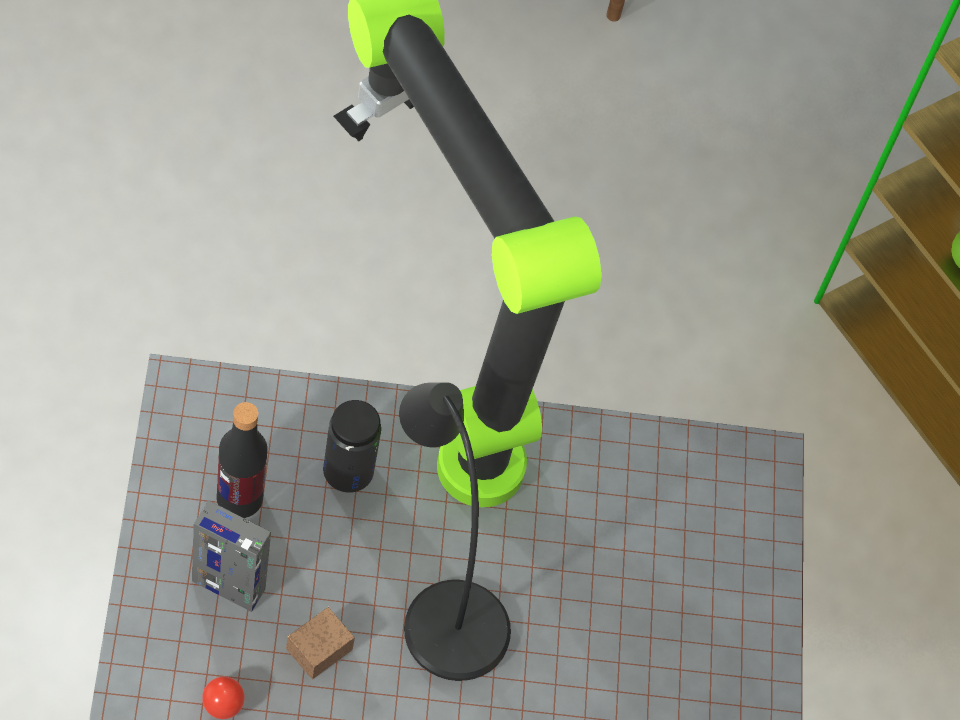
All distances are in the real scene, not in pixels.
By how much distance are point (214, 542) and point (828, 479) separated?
1.60 meters

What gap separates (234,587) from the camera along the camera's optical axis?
298.7 centimetres

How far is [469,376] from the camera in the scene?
4222mm

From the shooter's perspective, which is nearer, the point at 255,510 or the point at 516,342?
the point at 516,342

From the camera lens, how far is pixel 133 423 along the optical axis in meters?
4.10

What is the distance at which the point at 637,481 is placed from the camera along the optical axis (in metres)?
3.18

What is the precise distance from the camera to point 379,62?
296.4 centimetres

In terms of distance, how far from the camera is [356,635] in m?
3.02

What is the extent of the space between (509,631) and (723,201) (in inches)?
64.04

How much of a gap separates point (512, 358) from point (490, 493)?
0.34 meters

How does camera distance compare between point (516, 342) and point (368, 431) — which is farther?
point (368, 431)

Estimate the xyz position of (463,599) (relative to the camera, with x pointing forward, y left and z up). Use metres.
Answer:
(2.952, 0.020, -0.295)

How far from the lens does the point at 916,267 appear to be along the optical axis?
4.21 meters

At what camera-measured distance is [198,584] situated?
119.40 inches

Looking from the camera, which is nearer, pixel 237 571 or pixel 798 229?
pixel 237 571

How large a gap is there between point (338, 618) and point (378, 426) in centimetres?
24.5

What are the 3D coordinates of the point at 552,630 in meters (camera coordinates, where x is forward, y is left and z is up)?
(3.061, -0.093, -0.345)
